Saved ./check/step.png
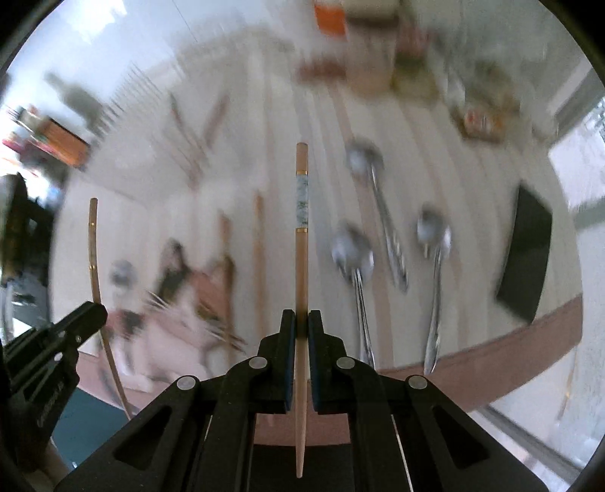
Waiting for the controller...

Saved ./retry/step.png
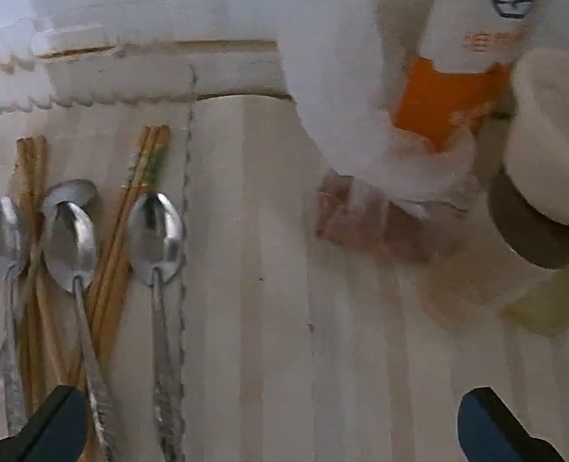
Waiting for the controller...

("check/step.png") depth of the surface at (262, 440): 16.5 centimetres
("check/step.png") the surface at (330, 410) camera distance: 6.1 centimetres
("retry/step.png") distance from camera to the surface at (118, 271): 20.6 centimetres
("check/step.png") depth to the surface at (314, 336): 9.2 centimetres
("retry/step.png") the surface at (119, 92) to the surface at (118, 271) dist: 11.5 centimetres
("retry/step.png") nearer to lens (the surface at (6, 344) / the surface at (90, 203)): the surface at (6, 344)
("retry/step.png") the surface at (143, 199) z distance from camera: 22.1 centimetres
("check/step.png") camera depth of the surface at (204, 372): 18.5 centimetres
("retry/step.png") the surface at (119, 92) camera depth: 25.3 centimetres
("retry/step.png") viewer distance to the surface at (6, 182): 22.9 centimetres
